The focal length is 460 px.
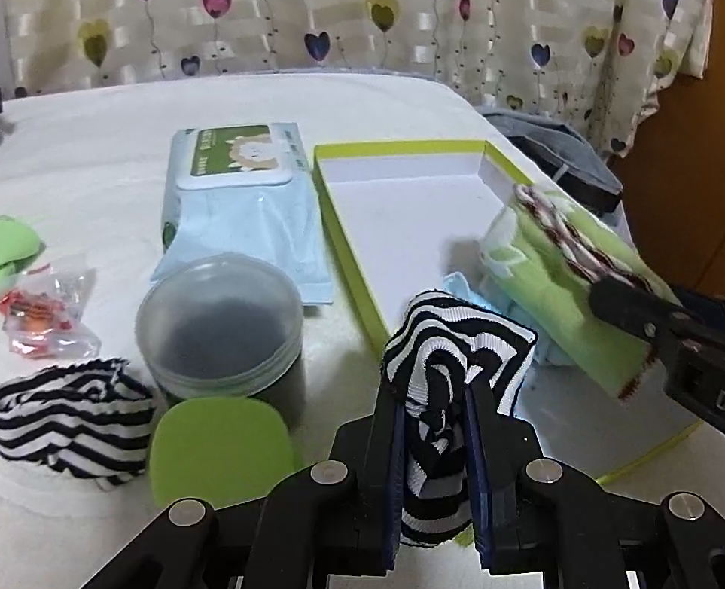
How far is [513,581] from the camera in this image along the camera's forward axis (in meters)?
0.159

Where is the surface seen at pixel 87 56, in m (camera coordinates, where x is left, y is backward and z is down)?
(0.425, -0.537, -0.337)

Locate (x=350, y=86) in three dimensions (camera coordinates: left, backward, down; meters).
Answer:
(0.020, -0.519, -0.248)

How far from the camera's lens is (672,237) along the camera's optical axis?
897 mm

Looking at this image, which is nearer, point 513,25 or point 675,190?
point 513,25

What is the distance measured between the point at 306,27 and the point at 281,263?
56.1cm

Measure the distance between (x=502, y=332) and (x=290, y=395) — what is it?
0.101m

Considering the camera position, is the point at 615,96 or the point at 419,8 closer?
the point at 419,8

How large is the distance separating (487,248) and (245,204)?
0.408 ft

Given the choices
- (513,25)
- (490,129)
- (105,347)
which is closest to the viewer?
(105,347)

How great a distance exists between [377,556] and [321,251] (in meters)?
0.178

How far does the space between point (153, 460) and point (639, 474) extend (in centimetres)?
21.6

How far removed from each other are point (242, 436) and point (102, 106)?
1.534ft

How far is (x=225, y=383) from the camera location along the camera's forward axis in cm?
15.5

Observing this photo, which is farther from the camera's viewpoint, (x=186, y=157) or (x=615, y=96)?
(x=615, y=96)

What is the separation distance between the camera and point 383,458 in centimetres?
8.7

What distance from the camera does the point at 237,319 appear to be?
0.180m

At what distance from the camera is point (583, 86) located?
2.820 ft

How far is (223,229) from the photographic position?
218 mm

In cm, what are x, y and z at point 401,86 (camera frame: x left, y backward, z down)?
(-4.3, -53.4, -25.6)

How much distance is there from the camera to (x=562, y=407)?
8.71 inches

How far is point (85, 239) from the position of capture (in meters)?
0.286

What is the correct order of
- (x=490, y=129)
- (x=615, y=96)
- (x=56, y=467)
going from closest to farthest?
1. (x=56, y=467)
2. (x=490, y=129)
3. (x=615, y=96)
